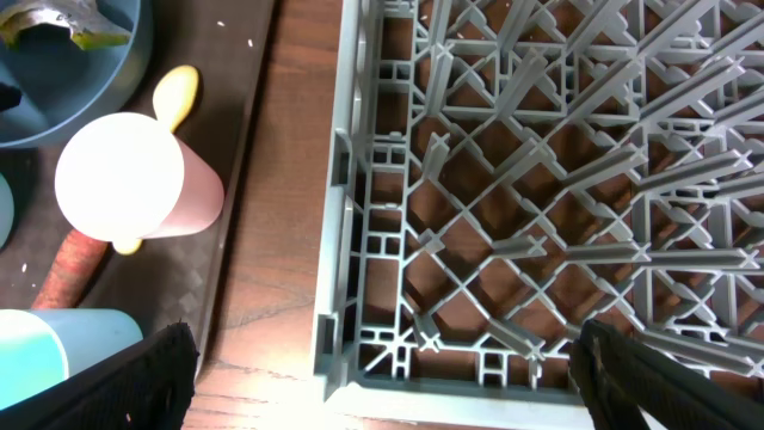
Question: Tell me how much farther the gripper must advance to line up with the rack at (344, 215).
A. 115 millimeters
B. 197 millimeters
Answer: A

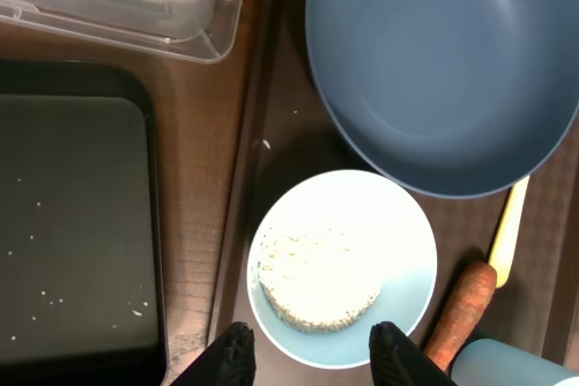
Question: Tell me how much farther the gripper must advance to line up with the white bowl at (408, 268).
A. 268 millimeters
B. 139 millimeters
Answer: B

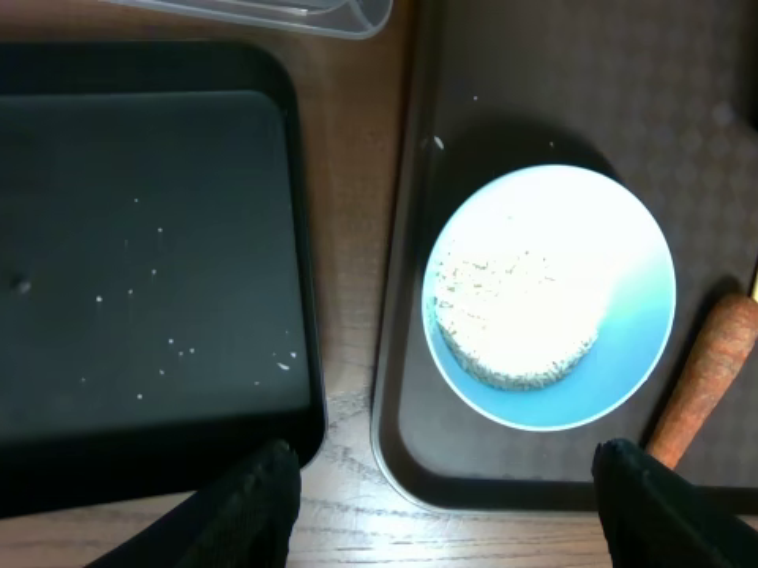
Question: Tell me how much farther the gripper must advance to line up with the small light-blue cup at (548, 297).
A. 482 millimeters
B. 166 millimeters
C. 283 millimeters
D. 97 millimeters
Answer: B

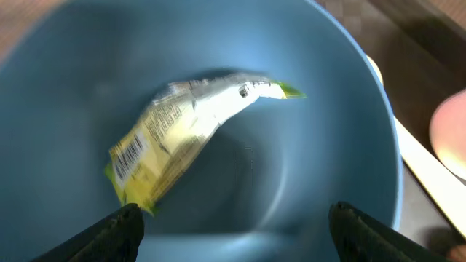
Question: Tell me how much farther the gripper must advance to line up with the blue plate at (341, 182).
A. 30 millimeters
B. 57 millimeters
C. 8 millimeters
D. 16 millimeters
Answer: A

